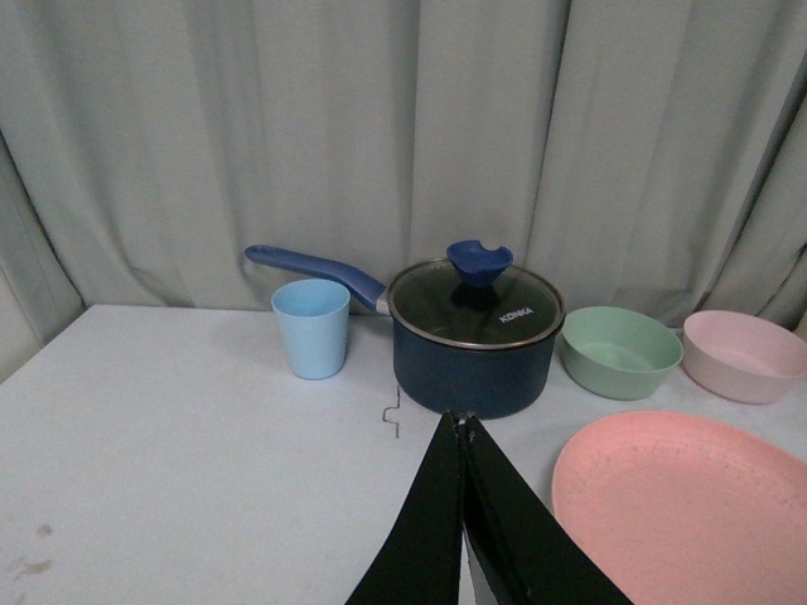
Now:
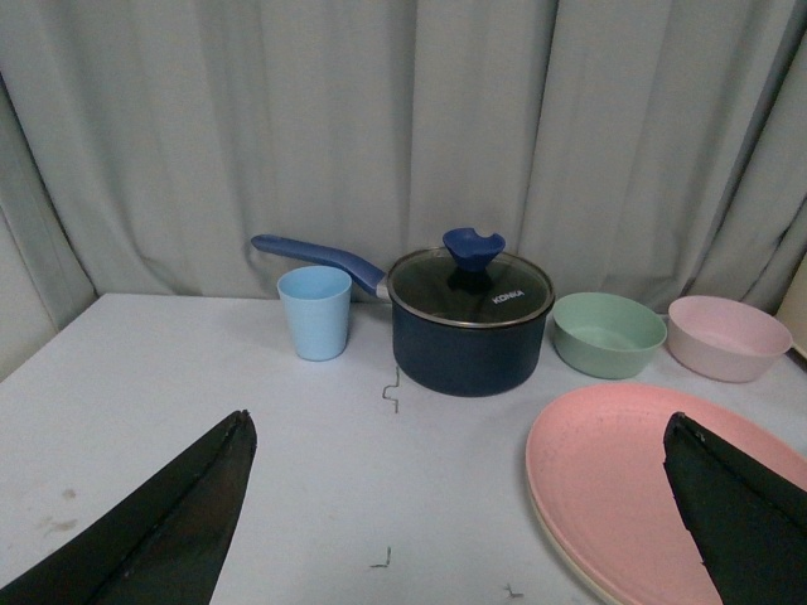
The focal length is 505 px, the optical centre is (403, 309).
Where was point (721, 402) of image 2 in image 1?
[741, 426]
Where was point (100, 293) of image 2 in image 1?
[87, 304]
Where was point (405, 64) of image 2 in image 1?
[407, 67]
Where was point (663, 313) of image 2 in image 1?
[677, 327]
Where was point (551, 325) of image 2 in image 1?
[560, 342]
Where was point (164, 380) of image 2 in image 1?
[151, 399]
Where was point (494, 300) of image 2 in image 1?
[502, 319]
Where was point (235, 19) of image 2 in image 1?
[226, 18]
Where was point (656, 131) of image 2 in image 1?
[673, 139]
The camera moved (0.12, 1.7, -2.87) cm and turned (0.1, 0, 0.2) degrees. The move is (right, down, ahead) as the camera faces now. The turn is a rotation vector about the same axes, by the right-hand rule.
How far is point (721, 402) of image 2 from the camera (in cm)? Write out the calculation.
Match in image 1: (741, 426)
Lens distortion: small
With the camera's turn undone = (741, 426) rotated by (-0.1, 0, -0.2) degrees = (742, 426)
Parallax in y = 426 - 402 = 24 px
Pixels from centre = 426 - 309 = 117 px
Depth = (focal length × move down - pixels from centre × move ahead) / parallax = (505 × 1.7 - 117 × (-2.87)) / 24 = (858.5 - (-335.79)) / 24 = 1194.29 / 24 = 49.8 cm
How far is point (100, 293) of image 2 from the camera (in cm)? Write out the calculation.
Match in image 1: (87, 304)
Lens distortion: small
With the camera's turn undone = (87, 304) rotated by (-0.1, 0, -0.2) degrees = (87, 306)
Parallax in x = 87 - 100 = -13 px
Pixels from centre = 87 - 403 = -316 px
Depth = (focal length × move right - pixels from centre × move ahead) / parallax = (505 × 0.12 - (-316) × (-2.87)) / (-13) = (60.6 - 906.92) / (-13) = -846.32 / (-13) = 65.1 cm
